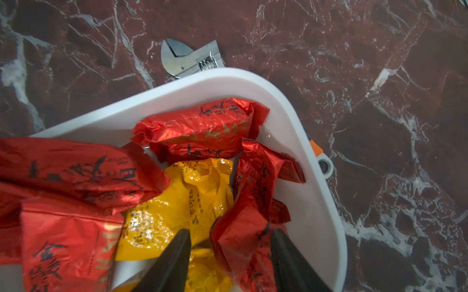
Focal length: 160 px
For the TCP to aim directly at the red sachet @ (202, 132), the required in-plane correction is 19 mm to the left and 45 mm up.
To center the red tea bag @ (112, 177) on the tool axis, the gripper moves 70 mm to the left and 27 mm up.
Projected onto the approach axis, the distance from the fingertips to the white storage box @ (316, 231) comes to 17 mm.
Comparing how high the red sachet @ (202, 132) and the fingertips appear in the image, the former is higher.
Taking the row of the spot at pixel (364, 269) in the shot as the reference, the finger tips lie above it.
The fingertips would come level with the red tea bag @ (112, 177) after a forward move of 16 mm.
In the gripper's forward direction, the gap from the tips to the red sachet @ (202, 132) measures 40 mm.
